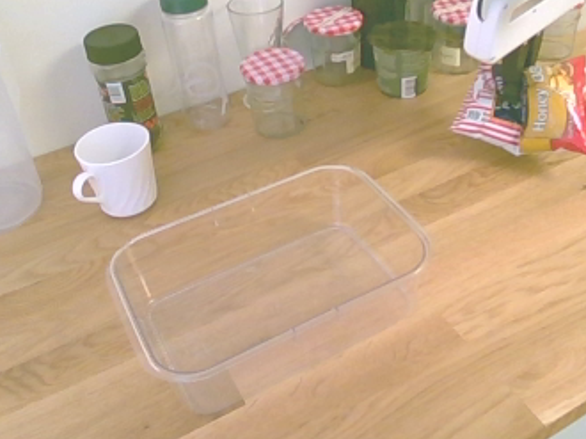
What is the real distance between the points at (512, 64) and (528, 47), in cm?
2.6
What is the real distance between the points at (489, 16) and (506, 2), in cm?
2.1
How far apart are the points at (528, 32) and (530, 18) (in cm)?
1.7
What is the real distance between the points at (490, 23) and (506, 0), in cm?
2.6
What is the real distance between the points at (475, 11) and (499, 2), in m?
0.027
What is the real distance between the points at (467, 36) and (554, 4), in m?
0.123
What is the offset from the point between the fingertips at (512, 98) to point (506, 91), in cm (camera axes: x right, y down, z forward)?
-1.0, -0.7, -1.4
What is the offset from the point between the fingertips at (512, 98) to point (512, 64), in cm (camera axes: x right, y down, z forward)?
-1.3, -3.3, -4.8
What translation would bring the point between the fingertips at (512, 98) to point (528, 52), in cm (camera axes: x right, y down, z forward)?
0.3, -4.6, -5.4
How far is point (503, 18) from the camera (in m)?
0.689
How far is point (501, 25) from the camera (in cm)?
69.3
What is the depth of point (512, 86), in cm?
81.0
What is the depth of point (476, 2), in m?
0.679
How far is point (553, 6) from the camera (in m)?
0.758
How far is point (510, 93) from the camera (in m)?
0.819
